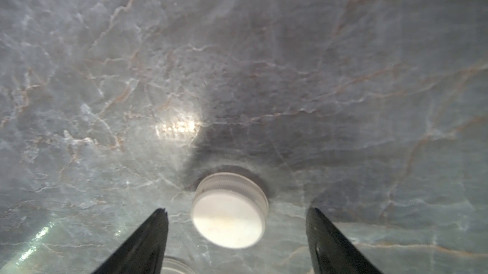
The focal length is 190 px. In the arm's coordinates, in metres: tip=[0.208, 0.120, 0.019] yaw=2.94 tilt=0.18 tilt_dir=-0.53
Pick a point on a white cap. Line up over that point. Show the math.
White cap: at (229, 209)
Spot straight below the gripper: (236, 221)
Error right in the image ~ -0.004 m
Error up in the image ~ 0.007 m
Image right, in the arm's axes = (cos(yaw), sin(yaw)) = (cos(2.94), sin(2.94)) = (-0.980, 0.200)
Image up, in the arm's axes = (-sin(yaw), cos(yaw)) = (-0.200, -0.980)
Move = error right * image right + error up * image up = -0.004 * (-0.980, 0.200) + 0.007 * (-0.200, -0.980) = (0.003, -0.008) m
Target = tip + move = (0.208, 0.120) + (0.003, -0.008) = (0.211, 0.112) m
Length of the move = sqrt(0.003**2 + (-0.008)**2) = 0.009 m
Lined up before moving (within 0.02 m)? 0.009 < 0.02, so yes
